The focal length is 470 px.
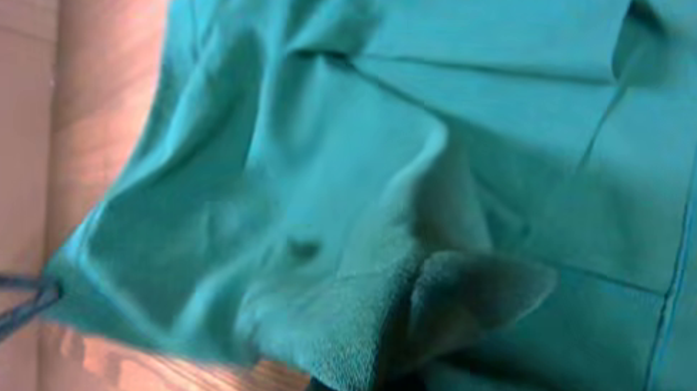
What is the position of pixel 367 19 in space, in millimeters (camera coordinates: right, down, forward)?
(14, -128, 332)

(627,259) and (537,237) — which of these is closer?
(627,259)

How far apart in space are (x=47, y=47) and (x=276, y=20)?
2.242 ft

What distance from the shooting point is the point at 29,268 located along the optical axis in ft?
2.75

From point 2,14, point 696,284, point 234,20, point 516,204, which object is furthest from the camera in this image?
point 2,14

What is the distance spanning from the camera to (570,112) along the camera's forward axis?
0.24m

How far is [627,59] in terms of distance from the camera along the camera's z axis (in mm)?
224

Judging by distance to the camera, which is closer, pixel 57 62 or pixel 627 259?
pixel 627 259

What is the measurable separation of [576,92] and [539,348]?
0.13 meters

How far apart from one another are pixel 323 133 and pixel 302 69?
58mm

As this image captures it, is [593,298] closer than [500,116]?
Yes

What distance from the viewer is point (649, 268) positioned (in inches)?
8.27

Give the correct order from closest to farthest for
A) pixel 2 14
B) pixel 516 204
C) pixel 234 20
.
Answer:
pixel 516 204 < pixel 234 20 < pixel 2 14

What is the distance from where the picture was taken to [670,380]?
20.4 cm

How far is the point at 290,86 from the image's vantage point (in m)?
0.37

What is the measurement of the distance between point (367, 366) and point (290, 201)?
11.45 inches

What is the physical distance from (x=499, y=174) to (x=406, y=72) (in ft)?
0.32

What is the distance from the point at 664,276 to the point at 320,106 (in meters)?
0.25

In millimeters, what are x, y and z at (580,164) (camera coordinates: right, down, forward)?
(121, -16, 234)

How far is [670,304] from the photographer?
0.20 m

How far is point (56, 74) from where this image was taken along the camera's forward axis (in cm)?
85.2

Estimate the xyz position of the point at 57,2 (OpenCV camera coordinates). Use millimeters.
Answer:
(-528, -353, 857)

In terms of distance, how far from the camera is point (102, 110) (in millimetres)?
699
